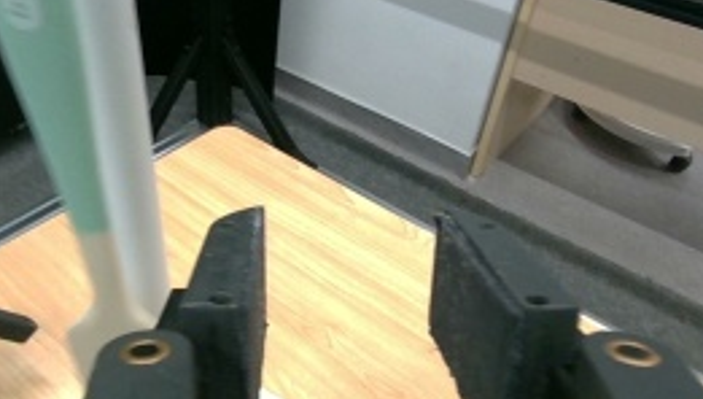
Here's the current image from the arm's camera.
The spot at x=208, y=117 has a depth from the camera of 172.0 centimetres.
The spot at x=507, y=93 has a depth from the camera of 157.6 centimetres.
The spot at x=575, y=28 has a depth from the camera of 138.1 centimetres.
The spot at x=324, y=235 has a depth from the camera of 61.4 centimetres.
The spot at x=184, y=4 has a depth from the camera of 173.9 centimetres.
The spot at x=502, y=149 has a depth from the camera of 181.2 centimetres.
